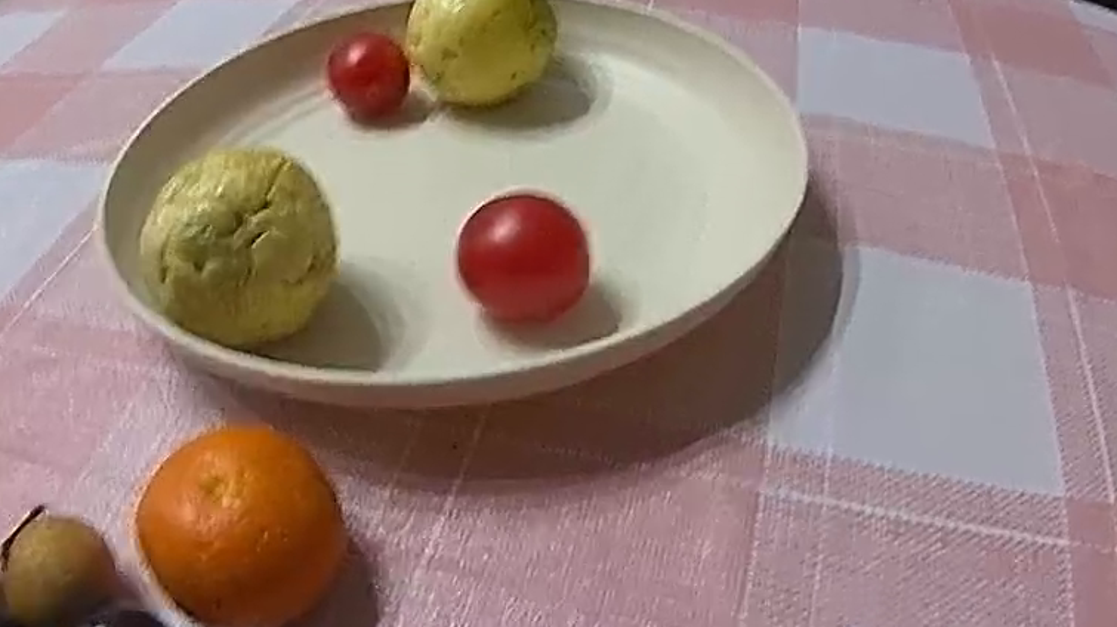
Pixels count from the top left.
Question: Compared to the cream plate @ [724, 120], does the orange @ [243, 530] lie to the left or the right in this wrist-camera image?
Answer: left

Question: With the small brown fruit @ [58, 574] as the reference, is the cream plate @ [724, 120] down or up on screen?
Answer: up

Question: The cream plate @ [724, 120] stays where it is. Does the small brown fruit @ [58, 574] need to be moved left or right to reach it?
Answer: right

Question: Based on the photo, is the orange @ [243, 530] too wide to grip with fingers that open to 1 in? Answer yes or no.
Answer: Yes.

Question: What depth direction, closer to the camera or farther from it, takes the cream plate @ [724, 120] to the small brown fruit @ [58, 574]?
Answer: closer

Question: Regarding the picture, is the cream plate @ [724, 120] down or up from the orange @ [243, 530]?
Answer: up

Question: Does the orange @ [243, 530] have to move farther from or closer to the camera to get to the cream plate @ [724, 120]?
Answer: farther

